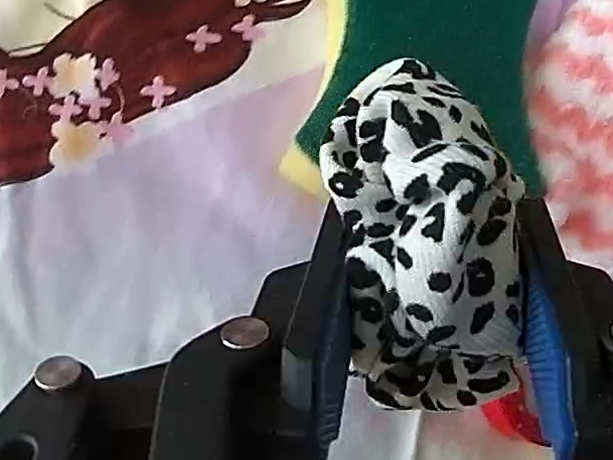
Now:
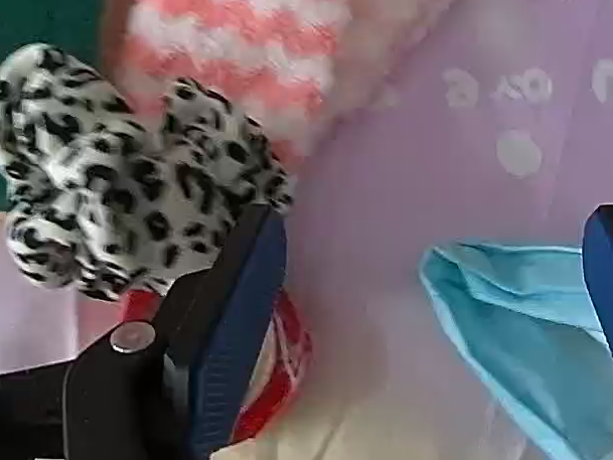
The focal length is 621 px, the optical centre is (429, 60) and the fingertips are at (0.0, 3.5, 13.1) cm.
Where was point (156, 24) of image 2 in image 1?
[562, 82]
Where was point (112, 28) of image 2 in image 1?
[528, 78]
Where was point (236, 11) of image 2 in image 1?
out of view
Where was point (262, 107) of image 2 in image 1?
out of view
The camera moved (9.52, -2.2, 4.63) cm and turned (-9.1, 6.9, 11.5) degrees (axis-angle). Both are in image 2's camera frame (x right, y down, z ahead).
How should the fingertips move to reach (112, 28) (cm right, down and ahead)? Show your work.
In image 1: (528, 78)
Lens distortion: too large to triangulate
Depth ≈ 16.1 cm
Right of the camera ≈ -9.1 cm
Down from the camera ≈ -0.9 cm
From the fingertips = (right, down, depth) - fingertips = (-9.1, -0.9, 16.1) - (0.0, 3.5, 13.1) = (-9.1, -4.4, 3.0) cm
Between the fingers? no
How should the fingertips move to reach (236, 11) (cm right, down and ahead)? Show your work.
In image 1: out of view, so can't triangulate
Depth ≈ 17.0 cm
Right of the camera ≈ -5.5 cm
Down from the camera ≈ -1.4 cm
From the fingertips = (right, down, depth) - fingertips = (-5.5, -1.4, 17.0) - (0.0, 3.5, 13.1) = (-5.5, -4.9, 3.9) cm
Between the fingers? no
